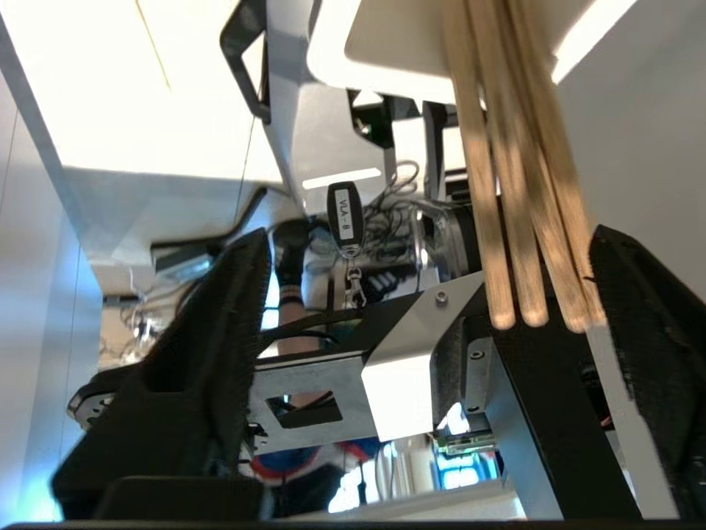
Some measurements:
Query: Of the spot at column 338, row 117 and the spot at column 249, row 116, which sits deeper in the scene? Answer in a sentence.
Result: The spot at column 249, row 116 is the farther one.
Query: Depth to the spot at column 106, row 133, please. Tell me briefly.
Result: 0.985 m or so.
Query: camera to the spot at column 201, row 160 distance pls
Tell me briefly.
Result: 1.074 m.
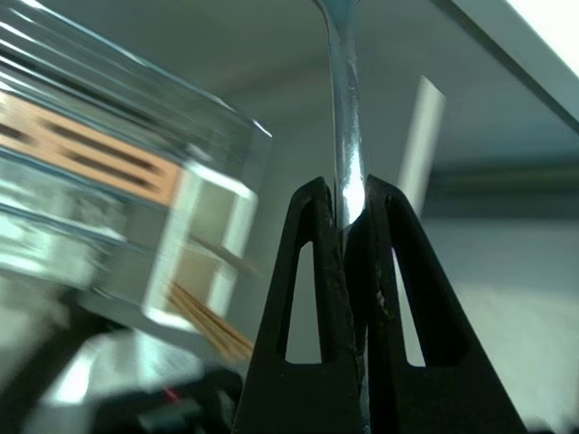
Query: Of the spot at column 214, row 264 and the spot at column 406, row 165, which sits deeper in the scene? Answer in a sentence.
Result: The spot at column 214, row 264 is the farther one.
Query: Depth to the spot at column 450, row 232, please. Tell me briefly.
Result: 0.892 m or so.
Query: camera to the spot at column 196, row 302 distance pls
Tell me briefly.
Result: 0.579 m.
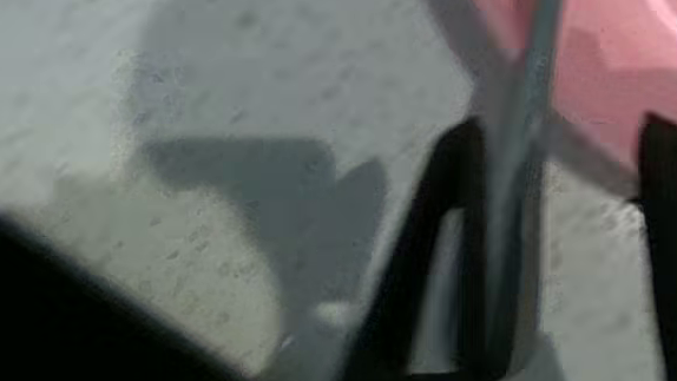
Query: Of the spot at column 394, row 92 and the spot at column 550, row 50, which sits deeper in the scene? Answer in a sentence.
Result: The spot at column 394, row 92 is the farther one.
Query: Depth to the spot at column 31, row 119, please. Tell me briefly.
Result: 0.205 m or so.
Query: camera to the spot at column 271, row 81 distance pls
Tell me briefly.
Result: 0.197 m.
